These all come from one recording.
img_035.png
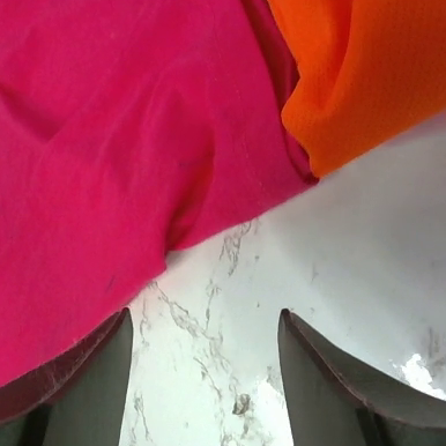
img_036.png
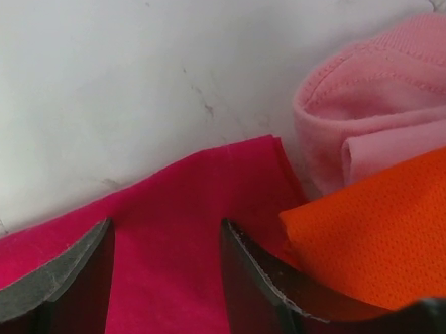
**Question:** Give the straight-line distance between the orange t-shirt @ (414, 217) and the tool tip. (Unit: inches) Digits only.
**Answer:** 3.2

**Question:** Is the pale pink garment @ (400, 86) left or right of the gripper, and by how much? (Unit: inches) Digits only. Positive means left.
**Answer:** -2.9

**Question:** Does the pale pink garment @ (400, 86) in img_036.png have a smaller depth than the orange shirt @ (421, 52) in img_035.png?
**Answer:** no

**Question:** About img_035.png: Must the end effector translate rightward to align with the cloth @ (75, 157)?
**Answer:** no

